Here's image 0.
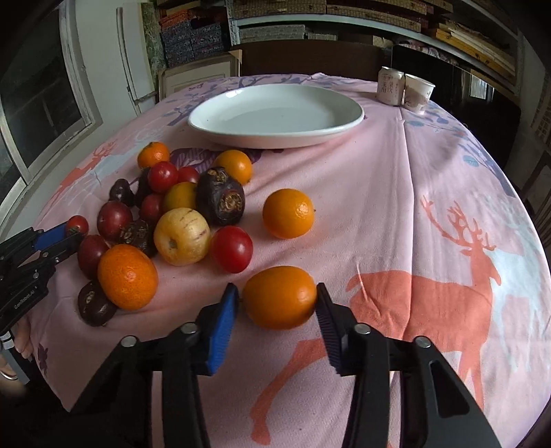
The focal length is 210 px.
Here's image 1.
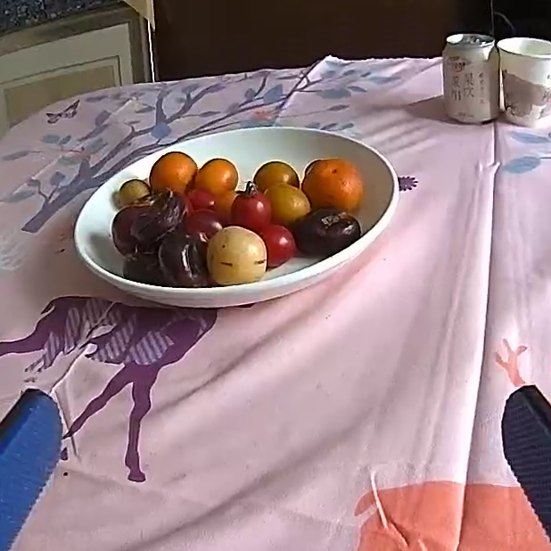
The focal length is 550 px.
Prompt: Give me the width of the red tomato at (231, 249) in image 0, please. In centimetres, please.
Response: 3.0

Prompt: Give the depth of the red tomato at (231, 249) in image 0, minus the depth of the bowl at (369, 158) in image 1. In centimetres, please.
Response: -33.2

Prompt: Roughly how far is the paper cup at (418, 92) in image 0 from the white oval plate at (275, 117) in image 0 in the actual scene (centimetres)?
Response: 33.5

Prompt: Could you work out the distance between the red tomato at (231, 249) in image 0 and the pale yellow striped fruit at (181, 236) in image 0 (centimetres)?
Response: 3.4

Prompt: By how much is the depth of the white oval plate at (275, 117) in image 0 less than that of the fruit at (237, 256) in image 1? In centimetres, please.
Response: 5.5

